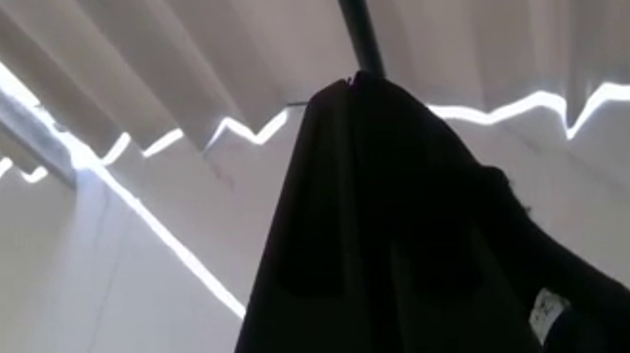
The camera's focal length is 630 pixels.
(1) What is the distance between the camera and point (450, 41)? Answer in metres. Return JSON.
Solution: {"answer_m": 1.31}
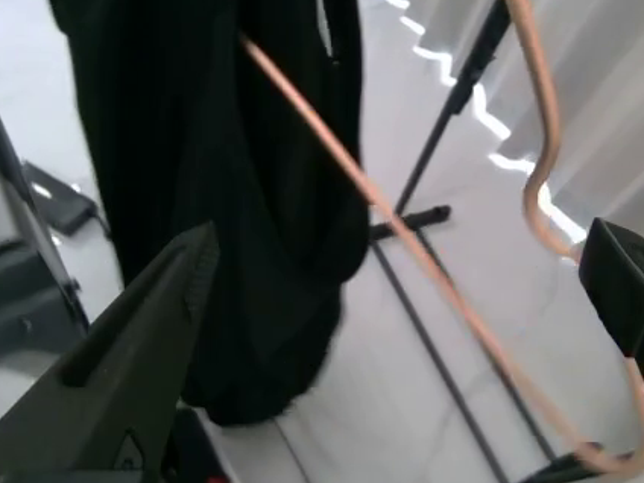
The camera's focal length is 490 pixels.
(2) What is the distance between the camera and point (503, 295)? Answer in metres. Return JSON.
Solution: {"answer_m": 1.31}
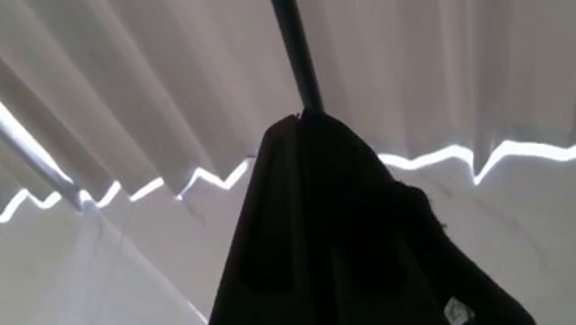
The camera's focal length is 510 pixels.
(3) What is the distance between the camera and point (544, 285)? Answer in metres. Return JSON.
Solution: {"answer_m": 1.23}
